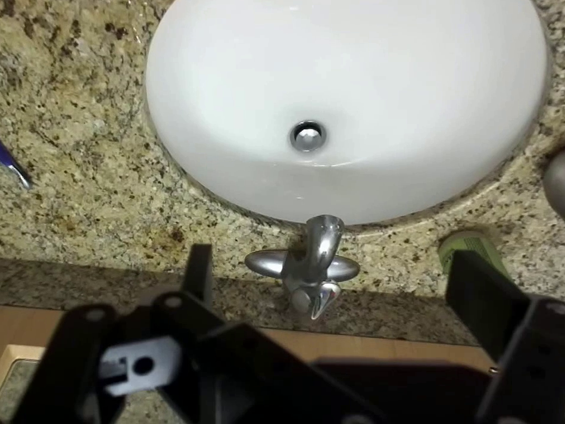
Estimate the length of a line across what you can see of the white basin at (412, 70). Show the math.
True span ≈ 42.2 cm
Edge pixels: (149, 109), (537, 109)
Apparent span = 537 − 149 = 388 px
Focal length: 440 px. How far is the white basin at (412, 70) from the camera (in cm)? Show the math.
Distance from the camera = focal length × true span / apparent span = 440 × 42.2 / 388 = 47.9 cm
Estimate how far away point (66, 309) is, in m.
0.589
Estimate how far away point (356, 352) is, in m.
0.586
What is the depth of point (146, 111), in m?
0.479
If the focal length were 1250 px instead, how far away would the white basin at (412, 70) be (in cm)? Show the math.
Distance from the camera = focal length × true span / apparent span = 1250 × 42.2 / 388 = 136.0 cm
